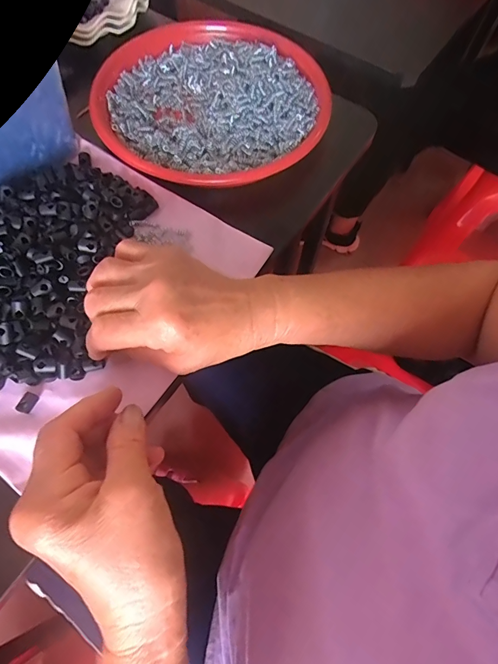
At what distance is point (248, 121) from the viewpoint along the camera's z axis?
39.4 centimetres

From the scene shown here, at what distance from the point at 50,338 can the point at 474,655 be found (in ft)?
1.00

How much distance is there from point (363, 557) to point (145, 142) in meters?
0.39

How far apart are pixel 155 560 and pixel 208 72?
1.526 ft

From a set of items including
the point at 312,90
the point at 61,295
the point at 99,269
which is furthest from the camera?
the point at 312,90

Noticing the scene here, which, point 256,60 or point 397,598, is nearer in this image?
point 397,598

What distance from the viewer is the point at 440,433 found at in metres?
0.22

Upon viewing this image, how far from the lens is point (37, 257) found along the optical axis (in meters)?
0.30

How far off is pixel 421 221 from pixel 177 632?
170.2 centimetres

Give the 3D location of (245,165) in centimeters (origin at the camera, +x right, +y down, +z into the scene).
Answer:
(-0.3, -16.1, 37.2)

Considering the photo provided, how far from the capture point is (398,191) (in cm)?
148.5

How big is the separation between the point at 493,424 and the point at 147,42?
0.51m

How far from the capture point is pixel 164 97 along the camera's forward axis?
0.42 meters

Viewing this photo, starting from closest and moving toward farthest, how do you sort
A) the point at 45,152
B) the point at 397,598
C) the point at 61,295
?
the point at 397,598 → the point at 61,295 → the point at 45,152

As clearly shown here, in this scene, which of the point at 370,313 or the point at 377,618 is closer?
the point at 377,618

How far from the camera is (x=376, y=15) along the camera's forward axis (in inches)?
32.86

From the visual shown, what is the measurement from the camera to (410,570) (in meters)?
0.18

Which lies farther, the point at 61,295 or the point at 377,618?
the point at 61,295

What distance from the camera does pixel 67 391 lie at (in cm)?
29.0

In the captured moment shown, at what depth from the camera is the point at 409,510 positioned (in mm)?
202

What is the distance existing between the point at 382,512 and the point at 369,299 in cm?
15.9

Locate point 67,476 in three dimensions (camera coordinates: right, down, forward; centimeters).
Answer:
(-9.2, 7.3, 19.6)

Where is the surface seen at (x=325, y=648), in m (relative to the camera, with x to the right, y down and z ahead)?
(0.038, 0.157, 0.191)
